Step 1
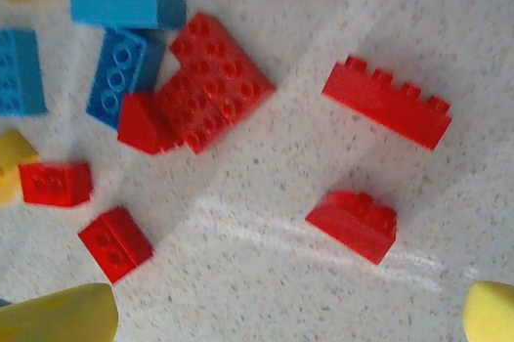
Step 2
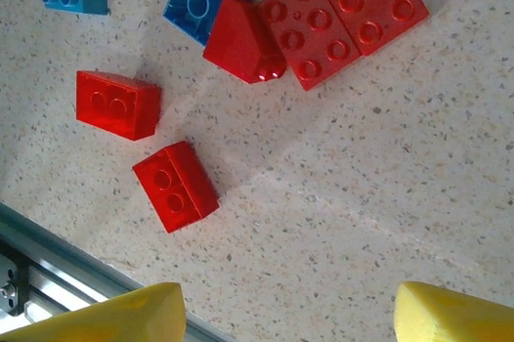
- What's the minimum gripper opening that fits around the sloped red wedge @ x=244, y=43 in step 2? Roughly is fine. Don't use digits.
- Four centimetres
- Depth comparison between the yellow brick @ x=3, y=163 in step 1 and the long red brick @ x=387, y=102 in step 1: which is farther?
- The yellow brick
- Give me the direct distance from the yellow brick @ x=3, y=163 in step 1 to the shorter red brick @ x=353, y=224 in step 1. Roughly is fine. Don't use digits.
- Twenty-eight centimetres
